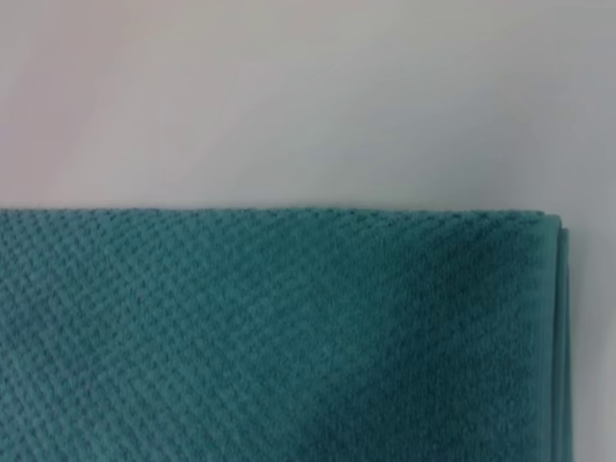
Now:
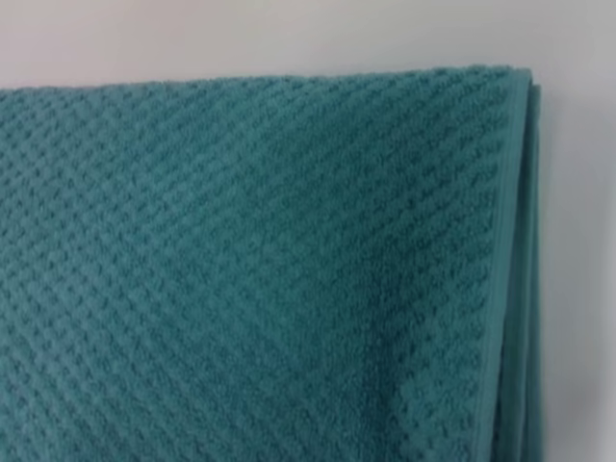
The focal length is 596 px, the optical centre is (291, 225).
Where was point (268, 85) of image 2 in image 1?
[336, 217]
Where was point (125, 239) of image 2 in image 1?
[216, 345]
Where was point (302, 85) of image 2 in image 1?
[365, 218]
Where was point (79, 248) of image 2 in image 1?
[178, 351]
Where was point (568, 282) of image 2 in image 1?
[597, 395]
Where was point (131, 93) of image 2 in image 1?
[221, 219]
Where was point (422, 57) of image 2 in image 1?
[466, 196]
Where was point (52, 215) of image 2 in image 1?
[155, 321]
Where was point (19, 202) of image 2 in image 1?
[128, 309]
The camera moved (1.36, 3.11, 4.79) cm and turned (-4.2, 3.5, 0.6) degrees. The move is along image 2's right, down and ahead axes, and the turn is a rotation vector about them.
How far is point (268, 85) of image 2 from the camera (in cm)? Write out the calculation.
Match in image 1: (336, 217)
Lens distortion: small
Without the rotation = (336, 217) rotated by (4.2, -3.5, -0.6) degrees = (299, 173)
Disparity in y = 173 − 85 = 88 px
Pixels from centre = 173 − 225 = -52 px
Depth = (focal length × move down − pixels from centre × move ahead) / disparity = (596 × 3.11 − (-52) × 4.79) / 88 = (1853.56 − (-249.08)) / 88 = 2102.64 / 88 = 23.9 cm
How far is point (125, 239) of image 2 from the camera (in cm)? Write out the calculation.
Match in image 1: (216, 345)
Lens distortion: small
Without the rotation = (216, 345) rotated by (4.2, -3.5, -0.6) degrees = (181, 302)
Disparity in y = 302 − 239 = 63 px
Pixels from centre = 302 − 225 = 77 px
Depth = (focal length × move down − pixels from centre × move ahead) / disparity = (596 × 3.11 − 77 × 4.79) / 63 = (1853.56 − 368.83) / 63 = 1484.73 / 63 = 23.6 cm
